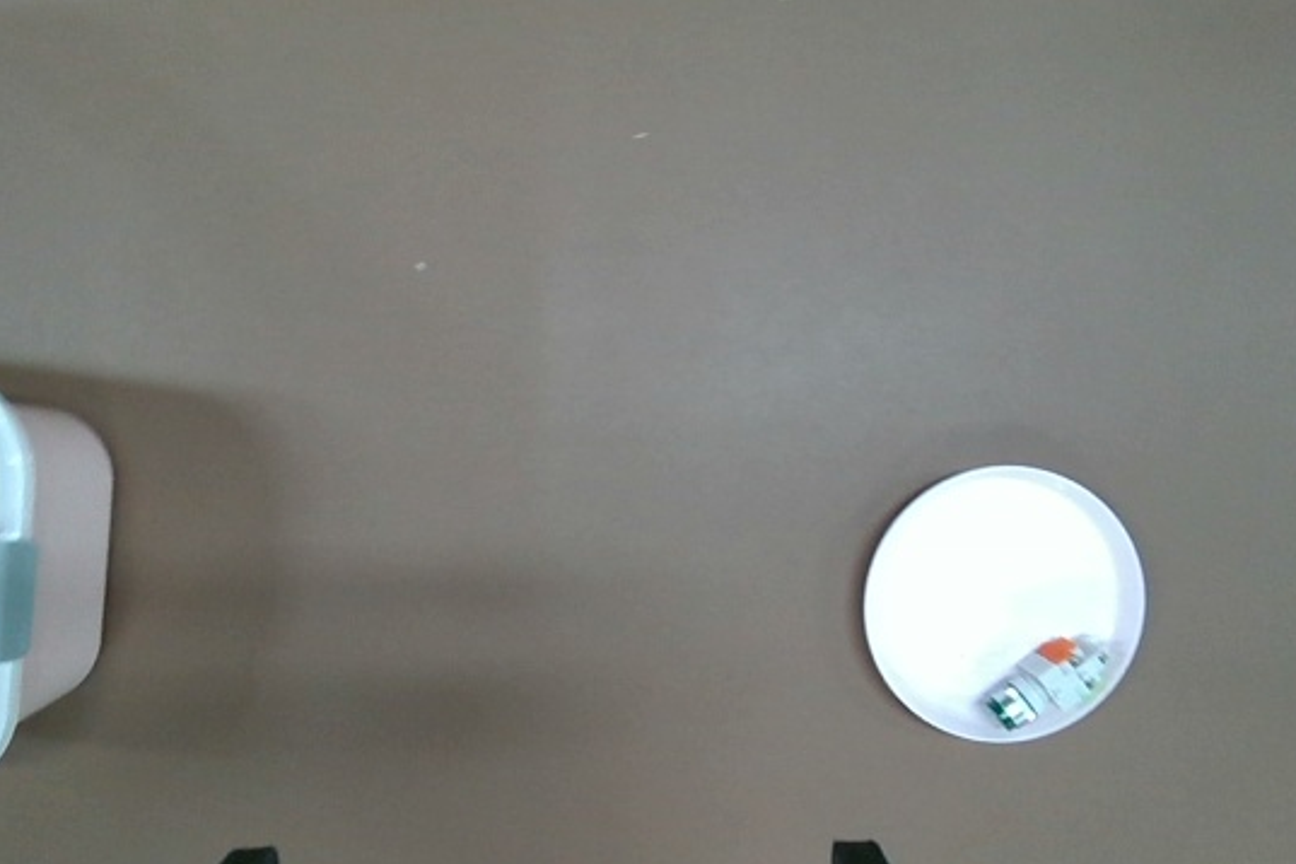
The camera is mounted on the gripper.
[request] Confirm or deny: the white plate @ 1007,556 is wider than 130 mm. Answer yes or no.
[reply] yes
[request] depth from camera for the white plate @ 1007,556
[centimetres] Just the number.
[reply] 62.3
